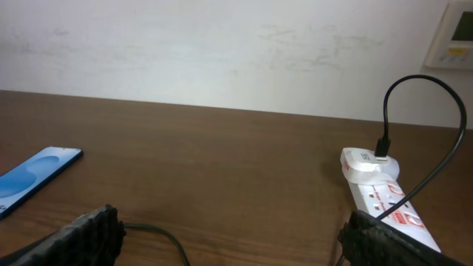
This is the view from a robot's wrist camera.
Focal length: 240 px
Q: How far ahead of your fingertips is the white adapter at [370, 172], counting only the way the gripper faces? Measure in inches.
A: about 8.3 in
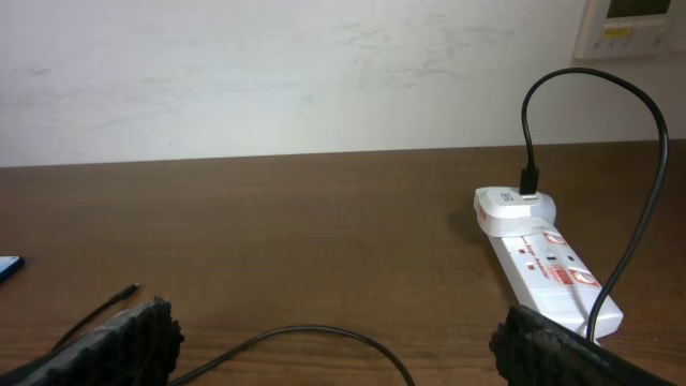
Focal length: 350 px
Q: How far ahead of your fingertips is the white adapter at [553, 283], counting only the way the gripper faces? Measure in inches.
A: about 6.4 in
